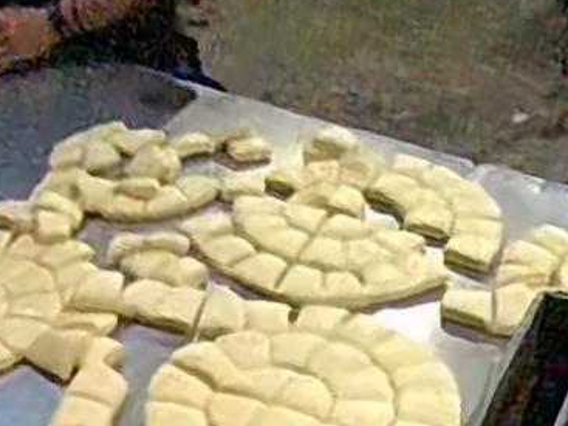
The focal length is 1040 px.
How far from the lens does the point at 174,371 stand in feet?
3.06

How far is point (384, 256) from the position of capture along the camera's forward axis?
3.582 ft

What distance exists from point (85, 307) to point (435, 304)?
34.1 centimetres

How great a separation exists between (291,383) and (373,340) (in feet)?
0.31

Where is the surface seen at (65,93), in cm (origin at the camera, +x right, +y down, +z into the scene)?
(-33.2, -18.1, 157.1)

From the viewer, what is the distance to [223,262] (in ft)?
3.52

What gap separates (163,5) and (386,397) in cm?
98.7

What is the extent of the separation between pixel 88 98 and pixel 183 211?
19.50 inches

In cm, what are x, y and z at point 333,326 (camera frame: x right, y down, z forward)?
(4.7, 10.8, 99.2)

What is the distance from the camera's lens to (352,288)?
1.04 m

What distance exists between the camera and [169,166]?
4.084 ft

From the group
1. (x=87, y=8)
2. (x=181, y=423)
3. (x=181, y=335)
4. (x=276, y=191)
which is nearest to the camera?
(x=181, y=423)

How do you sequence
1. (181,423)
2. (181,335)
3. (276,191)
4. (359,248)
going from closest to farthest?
(181,423) < (181,335) < (359,248) < (276,191)

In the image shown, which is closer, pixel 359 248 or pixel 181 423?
pixel 181 423

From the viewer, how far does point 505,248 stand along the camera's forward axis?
109.8 centimetres

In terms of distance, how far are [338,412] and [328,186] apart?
0.39m

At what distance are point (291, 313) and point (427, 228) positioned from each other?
0.709ft

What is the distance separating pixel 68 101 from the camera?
1.57 metres

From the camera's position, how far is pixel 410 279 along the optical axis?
1.06 meters

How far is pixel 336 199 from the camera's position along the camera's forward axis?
3.904ft

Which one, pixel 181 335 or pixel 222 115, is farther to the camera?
pixel 222 115

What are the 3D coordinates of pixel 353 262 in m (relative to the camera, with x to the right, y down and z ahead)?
(0.072, 0.051, 1.078)
